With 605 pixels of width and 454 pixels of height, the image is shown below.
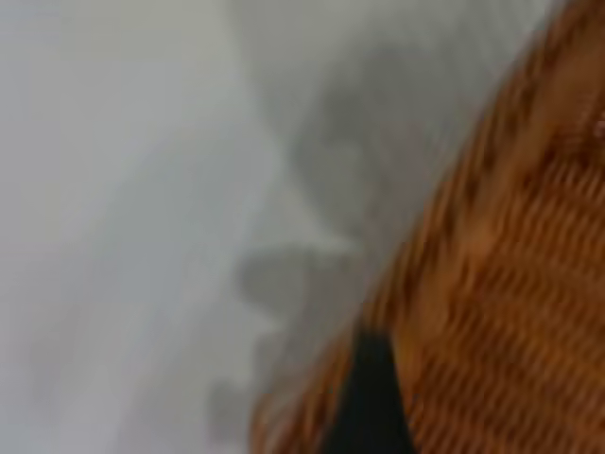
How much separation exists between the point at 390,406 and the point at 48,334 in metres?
0.25

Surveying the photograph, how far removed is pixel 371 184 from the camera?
0.30m

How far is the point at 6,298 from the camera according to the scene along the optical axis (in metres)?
0.30

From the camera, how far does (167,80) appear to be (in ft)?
1.01

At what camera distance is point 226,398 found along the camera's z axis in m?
0.28

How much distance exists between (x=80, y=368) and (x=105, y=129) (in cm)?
12.3

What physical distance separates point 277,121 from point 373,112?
50 millimetres

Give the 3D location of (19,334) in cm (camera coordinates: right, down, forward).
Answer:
(-14.5, 5.1, 29.4)

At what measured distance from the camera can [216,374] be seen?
0.29 m

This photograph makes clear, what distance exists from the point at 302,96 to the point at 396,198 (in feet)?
0.24

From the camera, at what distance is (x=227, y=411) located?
11.20 inches

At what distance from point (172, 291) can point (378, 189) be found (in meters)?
0.12

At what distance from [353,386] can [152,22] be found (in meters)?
0.27

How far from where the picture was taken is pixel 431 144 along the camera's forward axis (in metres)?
0.30

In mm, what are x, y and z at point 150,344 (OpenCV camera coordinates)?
(-79, 55, 290)

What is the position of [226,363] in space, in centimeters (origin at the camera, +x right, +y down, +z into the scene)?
(-4.1, 6.4, 28.7)

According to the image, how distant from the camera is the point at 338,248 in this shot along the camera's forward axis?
0.29m

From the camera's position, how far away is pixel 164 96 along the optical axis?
1.005 feet
